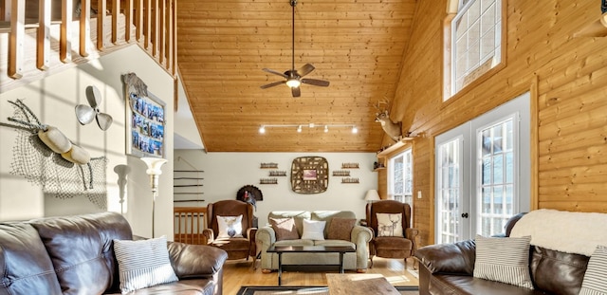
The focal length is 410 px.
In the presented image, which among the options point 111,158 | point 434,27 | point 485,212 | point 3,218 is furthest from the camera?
point 434,27

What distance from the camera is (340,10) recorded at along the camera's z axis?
6.40 m

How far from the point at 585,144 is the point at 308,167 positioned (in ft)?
22.3

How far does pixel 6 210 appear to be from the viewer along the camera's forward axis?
7.86ft

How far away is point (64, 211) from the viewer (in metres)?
2.98

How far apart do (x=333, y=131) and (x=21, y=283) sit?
23.6ft

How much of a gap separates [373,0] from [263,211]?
17.0 ft

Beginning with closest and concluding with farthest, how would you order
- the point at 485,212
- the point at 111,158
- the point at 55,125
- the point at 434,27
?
the point at 55,125 → the point at 111,158 → the point at 485,212 → the point at 434,27

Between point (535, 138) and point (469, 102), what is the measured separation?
4.49ft

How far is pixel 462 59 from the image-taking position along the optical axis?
17.2 ft

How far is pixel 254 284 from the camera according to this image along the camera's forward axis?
5012 mm

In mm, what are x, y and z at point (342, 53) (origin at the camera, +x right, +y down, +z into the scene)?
(678, -1617, 6977)

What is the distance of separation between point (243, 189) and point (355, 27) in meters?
4.48

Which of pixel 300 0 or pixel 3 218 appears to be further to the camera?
pixel 300 0

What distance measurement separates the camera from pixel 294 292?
177 inches

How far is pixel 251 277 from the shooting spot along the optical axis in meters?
5.40

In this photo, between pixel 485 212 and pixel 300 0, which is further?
pixel 300 0

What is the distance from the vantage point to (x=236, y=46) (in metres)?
6.85

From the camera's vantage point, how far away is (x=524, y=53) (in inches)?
141

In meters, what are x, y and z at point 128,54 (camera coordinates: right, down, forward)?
(-1.75, -0.93, 4.06)

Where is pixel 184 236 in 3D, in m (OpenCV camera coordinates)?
(-2.40, 1.80, 8.16)

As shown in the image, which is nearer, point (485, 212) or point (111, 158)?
point (111, 158)

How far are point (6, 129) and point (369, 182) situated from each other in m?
7.76
